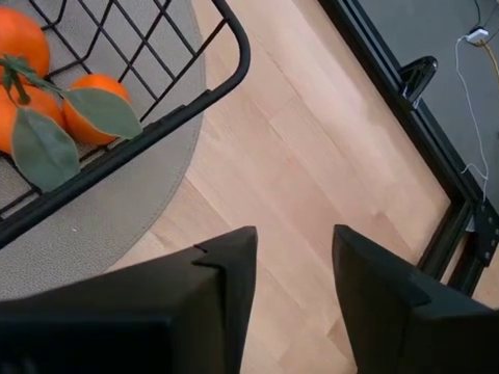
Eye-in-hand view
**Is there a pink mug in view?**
no

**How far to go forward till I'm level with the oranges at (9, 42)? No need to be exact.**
12 cm in the pointing direction.

